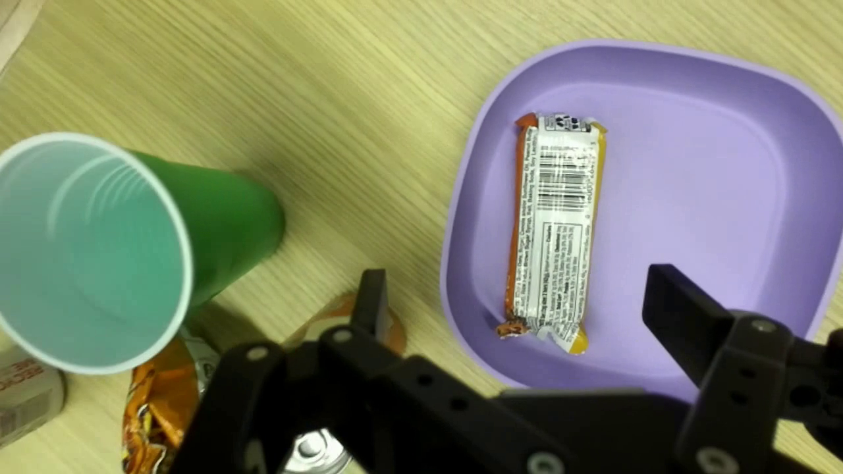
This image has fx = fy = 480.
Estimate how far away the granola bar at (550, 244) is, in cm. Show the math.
Actual size ~ 12.4 cm
Edges: (542, 338), (563, 113)
Apparent size = sqrt((563 - 542)**2 + (338 - 113)**2) = 226 px
Depth = focal length * actual size / apparent size = 480 * 12.4 / 226 = 26.3 cm
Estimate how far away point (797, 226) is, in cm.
24.7
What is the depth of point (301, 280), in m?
0.296
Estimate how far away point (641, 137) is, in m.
0.257
